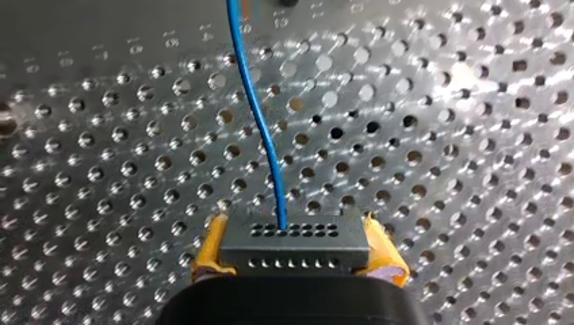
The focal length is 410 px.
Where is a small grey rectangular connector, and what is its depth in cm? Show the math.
Pixel: (321, 247)
Opposite edges: (222, 243), (367, 241)
Span in pixels = √((367 − 222)² + (243 − 241)²) = 145 px
Physical span ≈ 4.0 cm
Distance = focal length × physical span / span in pixels = 410 × 4.0 / 145 = 11.3 cm
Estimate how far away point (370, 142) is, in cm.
22.7
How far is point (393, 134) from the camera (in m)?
0.225
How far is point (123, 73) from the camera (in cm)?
22.4
